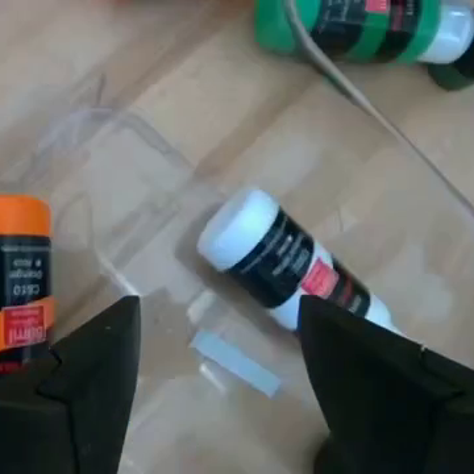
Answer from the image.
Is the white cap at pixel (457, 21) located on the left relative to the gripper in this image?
no
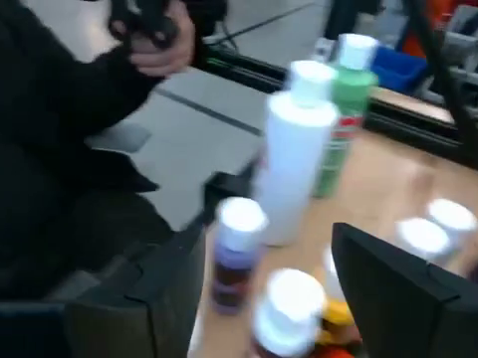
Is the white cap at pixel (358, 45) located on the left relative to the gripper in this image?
no
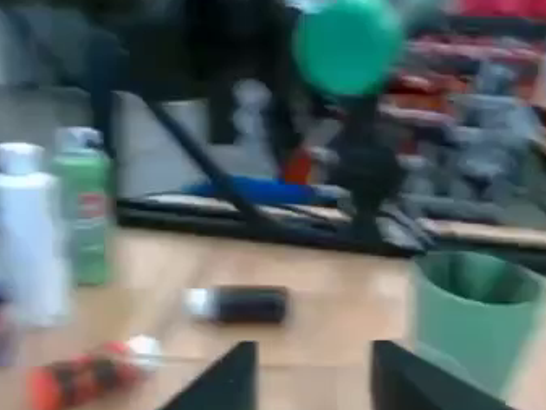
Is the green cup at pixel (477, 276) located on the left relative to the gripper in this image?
no
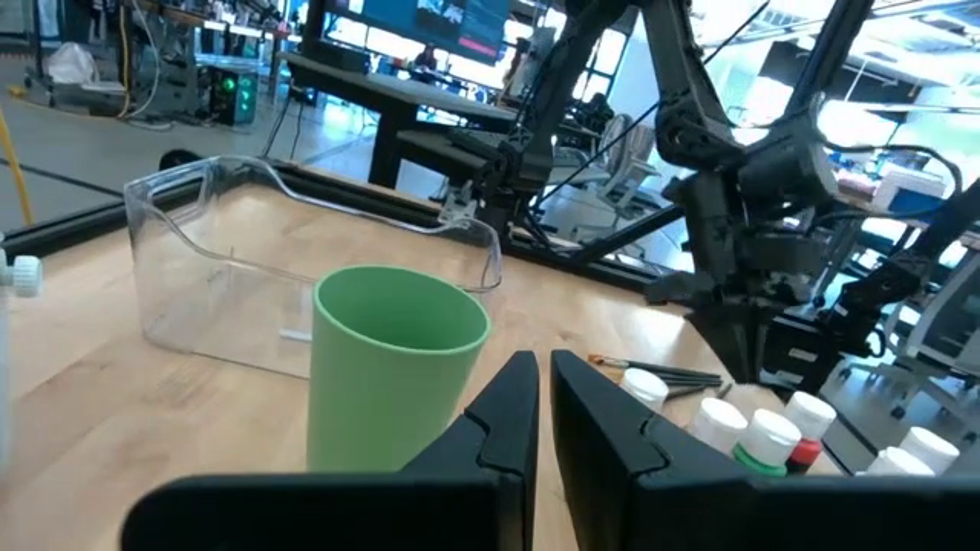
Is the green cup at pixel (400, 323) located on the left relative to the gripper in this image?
yes
